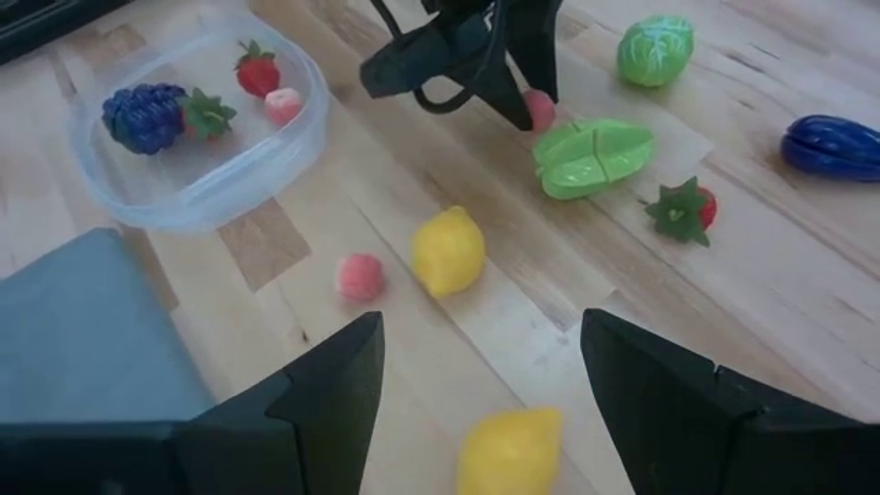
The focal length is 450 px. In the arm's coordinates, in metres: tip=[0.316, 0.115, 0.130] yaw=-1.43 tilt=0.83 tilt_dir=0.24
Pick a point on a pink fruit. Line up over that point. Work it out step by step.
Pink fruit: at (359, 277)
Where the gripper would land: (491, 408)
Offset right in the image: about -0.075 m
Offset up in the image: about 0.072 m
Image right, in the arm's axes = (cos(yaw), sin(yaw)) = (cos(-1.43), sin(-1.43)) = (0.140, -0.990)
Image up, in the arm's axes = (-sin(yaw), cos(yaw)) = (0.990, 0.140)
Move = offset right * image right + offset up * image up = -0.075 * (0.140, -0.990) + 0.072 * (0.990, 0.140) = (0.061, 0.084) m
Target = tip + move = (0.316, 0.115) + (0.061, 0.084) = (0.377, 0.199) m
Length of the move = sqrt(0.061^2 + 0.084^2) = 0.104 m
Lined up before the move (within 0.02 m)? 0.104 >= 0.02, so no
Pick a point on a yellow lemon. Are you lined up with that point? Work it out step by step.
Yellow lemon: at (447, 239)
Where the gripper would land: (491, 408)
Offset right in the image: about -0.021 m
Offset up in the image: about 0.086 m
Image right, in the arm's axes = (cos(yaw), sin(yaw)) = (cos(-1.43), sin(-1.43)) = (0.140, -0.990)
Image up, in the arm's axes = (-sin(yaw), cos(yaw)) = (0.990, 0.140)
Move = offset right * image right + offset up * image up = -0.021 * (0.140, -0.990) + 0.086 * (0.990, 0.140) = (0.082, 0.033) m
Target = tip + move = (0.316, 0.115) + (0.082, 0.033) = (0.398, 0.148) m
Length of the move = sqrt(0.082^2 + 0.033^2) = 0.088 m
Lined up (within 0.02 m)? 0.088 >= 0.02, so no
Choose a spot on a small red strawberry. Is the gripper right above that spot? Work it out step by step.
Small red strawberry: at (682, 212)
Where the gripper would land: (491, 408)
Offset right in the image: about 0.114 m
Offset up in the image: about 0.103 m
Image right, in the arm's axes = (cos(yaw), sin(yaw)) = (cos(-1.43), sin(-1.43)) = (0.140, -0.990)
Image up, in the arm's axes = (-sin(yaw), cos(yaw)) = (0.990, 0.140)
Move = offset right * image right + offset up * image up = 0.114 * (0.140, -0.990) + 0.103 * (0.990, 0.140) = (0.118, -0.098) m
Target = tip + move = (0.316, 0.115) + (0.118, -0.098) = (0.434, 0.017) m
Length of the move = sqrt(0.118^2 + (-0.098)^2) = 0.153 m
Lined up (within 0.02 m)? 0.153 >= 0.02, so no
